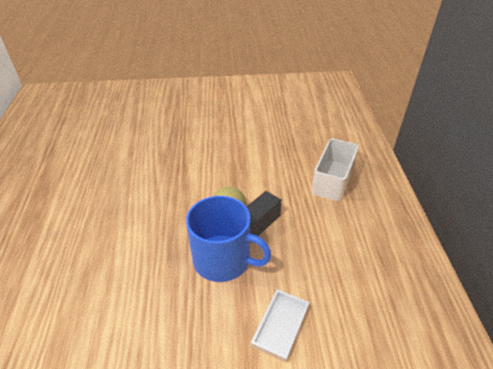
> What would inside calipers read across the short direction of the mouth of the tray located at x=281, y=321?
approx. 4.2 centimeters
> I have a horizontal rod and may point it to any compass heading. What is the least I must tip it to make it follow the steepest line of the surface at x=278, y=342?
approx. 0°
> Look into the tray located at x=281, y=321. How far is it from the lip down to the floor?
approx. 0.8 centimeters
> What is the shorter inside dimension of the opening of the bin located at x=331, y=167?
approx. 4.9 centimeters
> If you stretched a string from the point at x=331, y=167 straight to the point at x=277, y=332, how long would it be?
approx. 35.4 centimeters
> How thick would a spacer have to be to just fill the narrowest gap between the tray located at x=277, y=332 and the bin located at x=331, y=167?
approx. 21.6 centimeters
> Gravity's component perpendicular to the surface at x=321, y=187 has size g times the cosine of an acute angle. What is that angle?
approx. 90°
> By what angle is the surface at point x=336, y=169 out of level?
approx. 0°
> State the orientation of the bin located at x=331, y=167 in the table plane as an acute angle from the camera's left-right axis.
approx. 67°
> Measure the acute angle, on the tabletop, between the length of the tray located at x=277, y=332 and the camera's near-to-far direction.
approx. 25°
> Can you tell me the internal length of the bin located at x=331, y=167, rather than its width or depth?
approx. 9.8 centimeters
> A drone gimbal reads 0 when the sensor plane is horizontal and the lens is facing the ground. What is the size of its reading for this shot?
approx. 47°
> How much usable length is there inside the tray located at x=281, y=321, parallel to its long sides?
approx. 8.0 centimeters
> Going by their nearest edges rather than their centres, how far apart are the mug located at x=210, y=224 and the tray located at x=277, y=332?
approx. 3.7 centimeters
